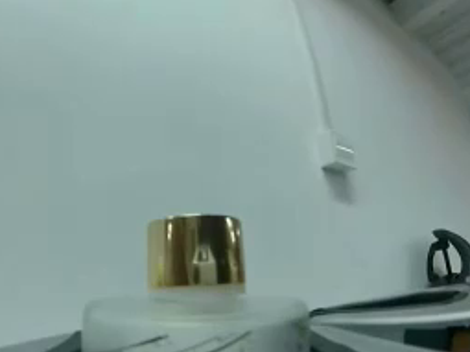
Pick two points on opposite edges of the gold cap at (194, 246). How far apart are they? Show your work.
Real size ≈ 2.0 cm
Opposite edges: (194, 214), (196, 286)
Size in the image = √((196 − 194)² + (286 − 214)²) = 72 px
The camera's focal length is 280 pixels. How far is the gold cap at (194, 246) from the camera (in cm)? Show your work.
Distance from the camera = focal length × real size ÷ size in the image = 280 × 2.0 ÷ 72 = 7.8 cm
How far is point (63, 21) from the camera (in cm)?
39.9
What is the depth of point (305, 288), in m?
0.49
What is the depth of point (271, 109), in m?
0.54
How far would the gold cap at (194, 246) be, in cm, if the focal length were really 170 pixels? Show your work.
Distance from the camera = focal length × real size ÷ size in the image = 170 × 2.0 ÷ 72 = 4.7 cm
